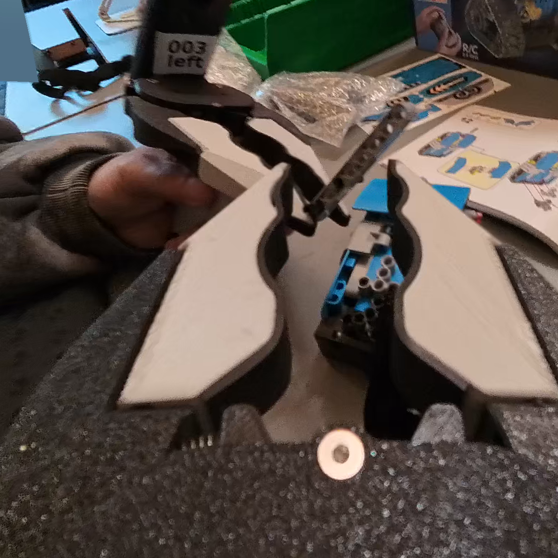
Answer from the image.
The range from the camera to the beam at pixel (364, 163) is 5.7 inches.
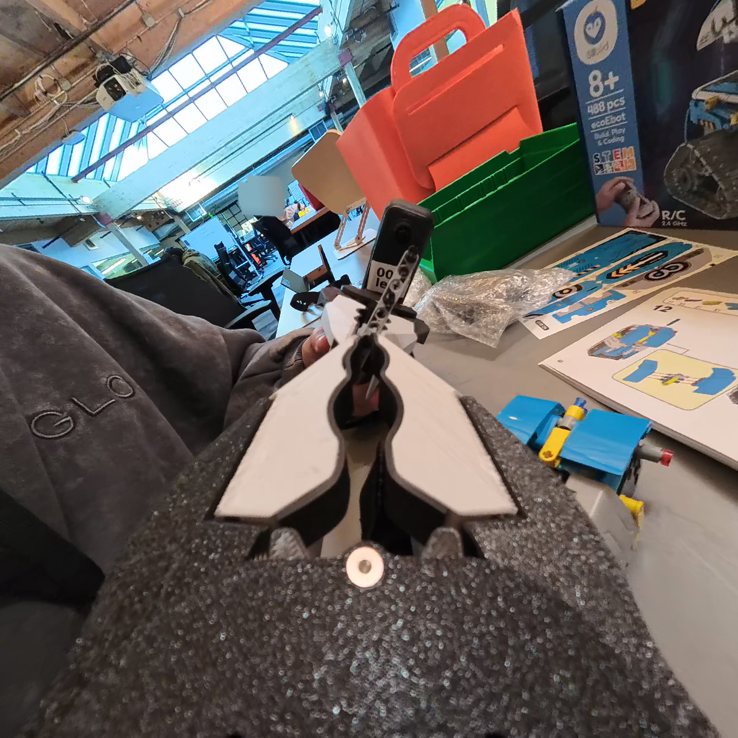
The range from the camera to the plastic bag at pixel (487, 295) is 12.6 inches.
